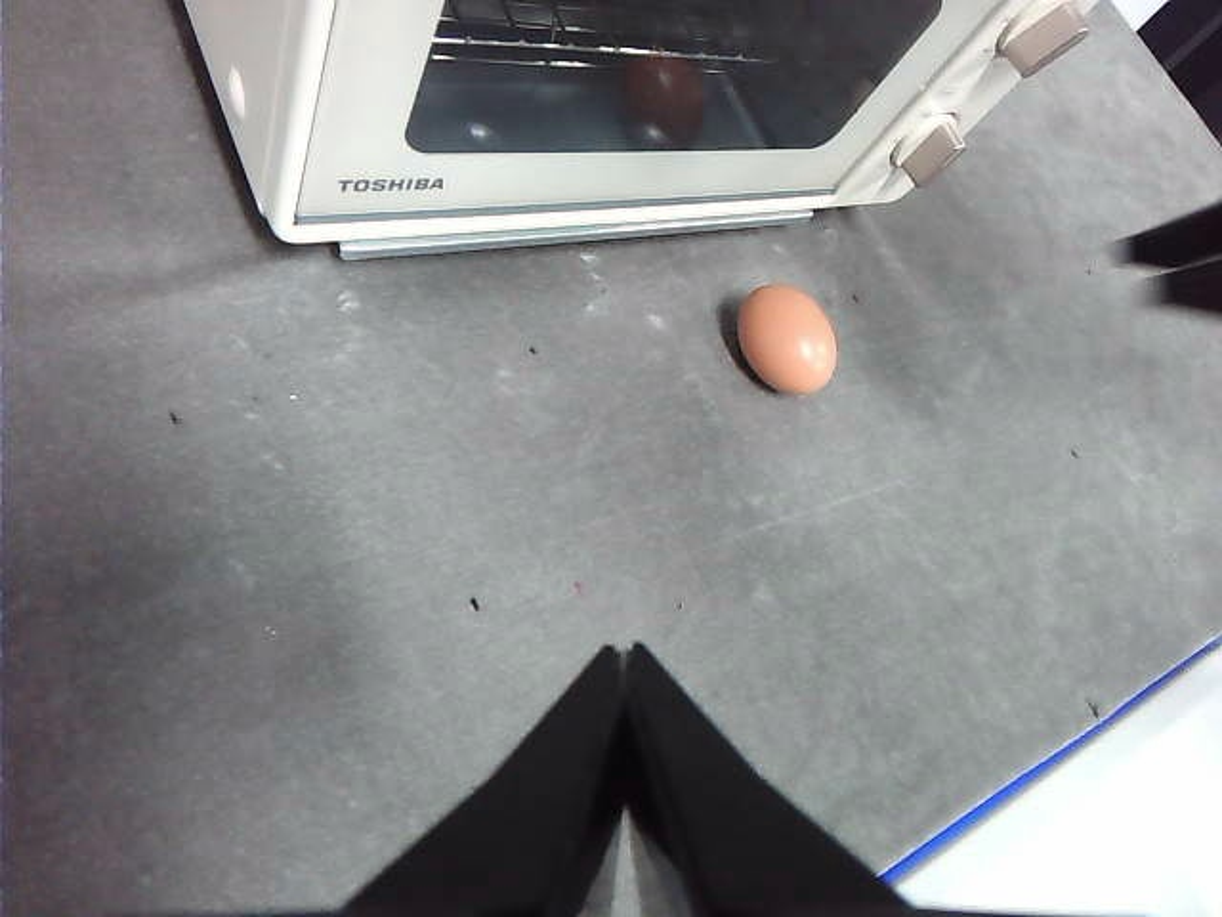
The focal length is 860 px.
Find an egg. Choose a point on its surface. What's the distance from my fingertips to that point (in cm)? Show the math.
Where the fingertips would meet: pixel (632, 667), depth ≈ 12.3 cm
Egg: pixel (787, 339), depth ≈ 42.5 cm
Ahead = object depth - fingertip depth = 42.5 - 12.3 = 30.2 cm
Right of the fingertips ≈ 7.8 cm
Down from the fingertips ≈ -8.9 cm
Total distance = √(ahead² + right² + down²) = √(30.2² + 7.8² + (-8.9)²) = 32.4 cm
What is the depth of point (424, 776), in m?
0.290
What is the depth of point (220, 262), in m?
0.342
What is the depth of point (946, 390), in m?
0.506
